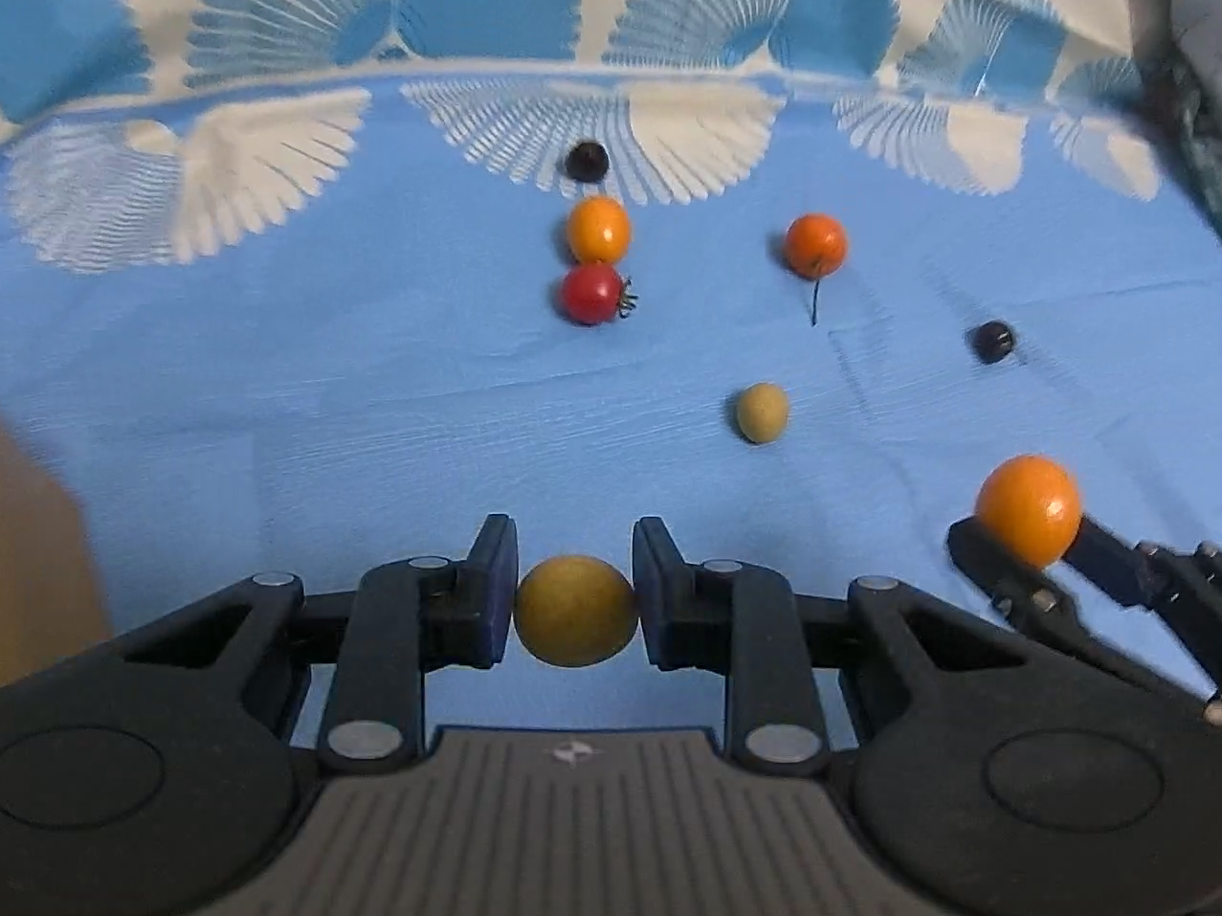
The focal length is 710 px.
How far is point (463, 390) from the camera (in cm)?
33.4
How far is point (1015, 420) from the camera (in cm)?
38.0
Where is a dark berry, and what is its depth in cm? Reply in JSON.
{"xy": [993, 342], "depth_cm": 39.8}
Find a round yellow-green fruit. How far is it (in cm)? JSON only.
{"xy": [576, 612], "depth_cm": 12.8}
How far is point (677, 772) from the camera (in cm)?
5.6
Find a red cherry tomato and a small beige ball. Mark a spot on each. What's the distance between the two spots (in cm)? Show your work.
Red cherry tomato: pixel (591, 293), depth: about 35.7 cm
Small beige ball: pixel (760, 412), depth: about 33.9 cm
Difference in the image plane: about 10.1 cm
Depth difference = 35.7 - 33.9 = 1.8 cm
Straight-line distance = sqrt(difference in the image plane^2 + depth difference^2) = sqrt(10.1^2 + 1.8^2) = 10.3 cm
